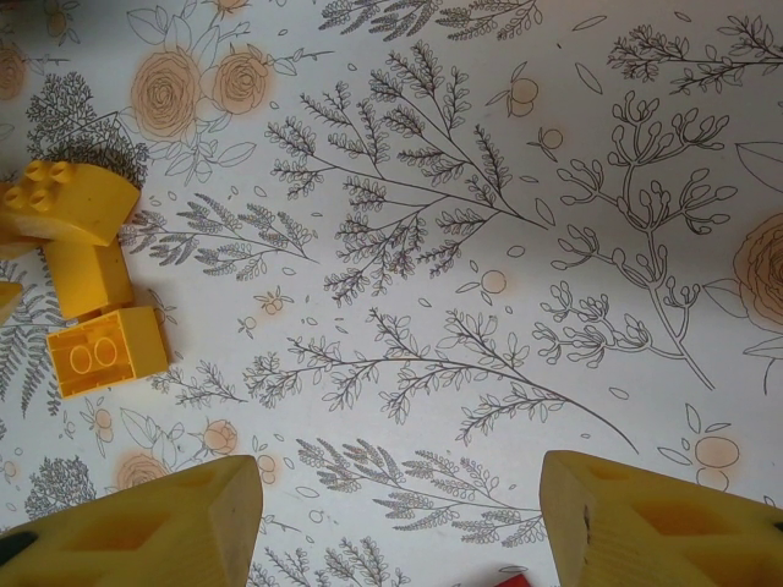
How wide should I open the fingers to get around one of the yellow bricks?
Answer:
31 millimeters
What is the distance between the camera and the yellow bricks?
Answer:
215 millimeters
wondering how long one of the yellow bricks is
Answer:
53 millimeters
